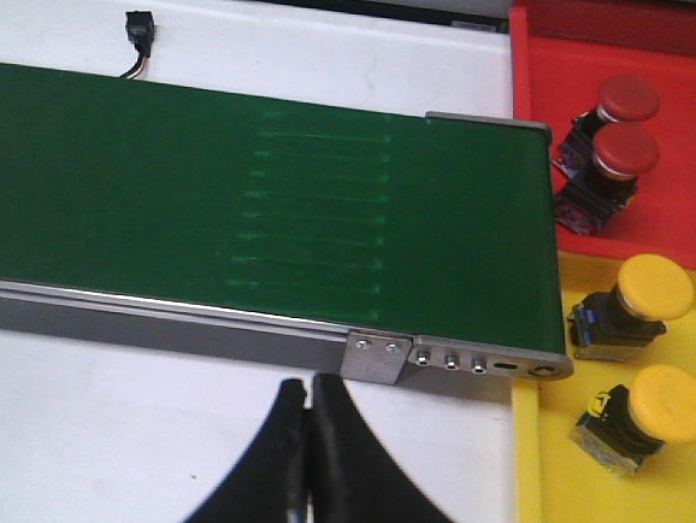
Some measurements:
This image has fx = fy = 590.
toward the yellow tray seen at (x=583, y=515), the camera-relative depth direction for the adjoining red tray seen at (x=574, y=40): closer
In camera directions, the red button seen at (x=629, y=99) must be moved to the yellow tray seen at (x=583, y=515) by 0.051 metres to the left, 0.239 metres down and 0.050 metres back.
versus the yellow button seen at (x=664, y=400), the adjoining red tray seen at (x=574, y=40) in camera depth: farther
